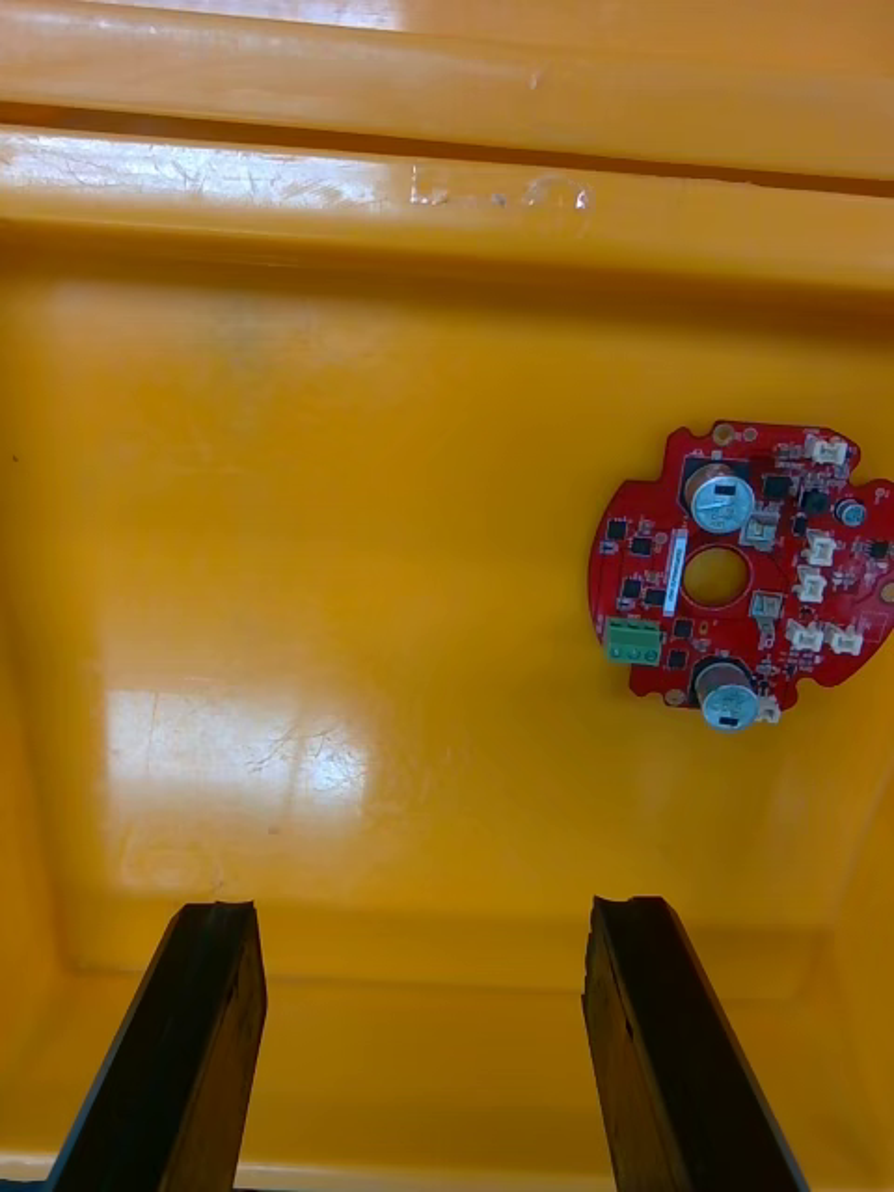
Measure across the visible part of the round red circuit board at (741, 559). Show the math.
True span ≈ 7.7 cm
Opposite edges: (741, 425), (741, 675)
Span in the image = 675 − 425 = 250 px
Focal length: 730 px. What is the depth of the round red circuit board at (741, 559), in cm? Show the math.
Distance from the camera = focal length × true span ÷ span in the image = 730 × 7.7 ÷ 250 = 22.5 cm
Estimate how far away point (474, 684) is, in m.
0.240
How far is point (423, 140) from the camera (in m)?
0.126
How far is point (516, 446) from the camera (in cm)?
20.9
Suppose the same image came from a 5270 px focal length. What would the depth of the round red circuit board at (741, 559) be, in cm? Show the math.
Distance from the camera = focal length × true span ÷ span in the image = 5270 × 7.7 ÷ 250 = 162.3 cm
